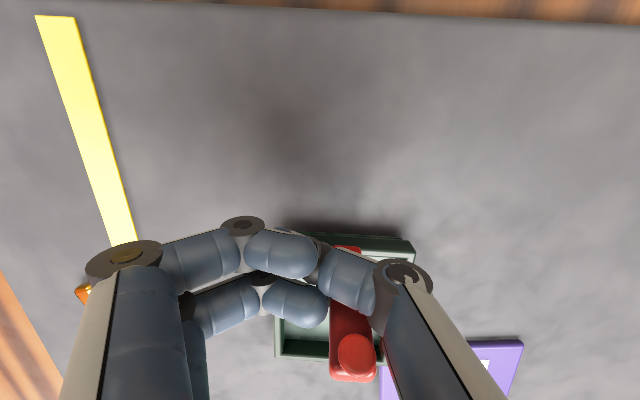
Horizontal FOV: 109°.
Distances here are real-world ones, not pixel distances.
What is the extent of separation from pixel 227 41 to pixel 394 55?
8.4cm

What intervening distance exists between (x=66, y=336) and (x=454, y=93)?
0.350 m

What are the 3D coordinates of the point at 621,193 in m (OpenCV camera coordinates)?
(0.180, -0.004, 0.137)

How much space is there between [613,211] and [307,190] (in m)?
0.189

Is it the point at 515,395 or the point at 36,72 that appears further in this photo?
the point at 515,395

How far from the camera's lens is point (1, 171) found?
0.477 ft

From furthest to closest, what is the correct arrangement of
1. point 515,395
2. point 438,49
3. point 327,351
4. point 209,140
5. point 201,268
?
1. point 515,395
2. point 327,351
3. point 209,140
4. point 438,49
5. point 201,268

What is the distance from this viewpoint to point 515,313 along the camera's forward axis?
174mm

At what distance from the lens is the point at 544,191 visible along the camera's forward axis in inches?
5.44

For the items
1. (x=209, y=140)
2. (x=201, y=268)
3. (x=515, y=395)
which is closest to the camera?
(x=201, y=268)

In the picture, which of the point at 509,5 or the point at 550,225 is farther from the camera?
the point at 550,225

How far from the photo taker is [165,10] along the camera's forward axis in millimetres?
111

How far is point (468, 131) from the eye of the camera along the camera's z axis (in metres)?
0.127

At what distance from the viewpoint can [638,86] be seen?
0.116 metres

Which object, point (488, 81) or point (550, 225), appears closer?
point (488, 81)

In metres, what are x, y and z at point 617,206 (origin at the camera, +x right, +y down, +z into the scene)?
(0.181, 0.004, 0.140)

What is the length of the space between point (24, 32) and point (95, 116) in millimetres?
47

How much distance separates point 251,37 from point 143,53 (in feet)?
0.188

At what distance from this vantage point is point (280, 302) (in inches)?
3.45

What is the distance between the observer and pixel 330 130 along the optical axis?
0.129 metres

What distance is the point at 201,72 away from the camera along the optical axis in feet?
0.395

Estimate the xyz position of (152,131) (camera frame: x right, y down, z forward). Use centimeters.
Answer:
(-9.7, -4.0, 13.3)

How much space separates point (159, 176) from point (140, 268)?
4.06 inches
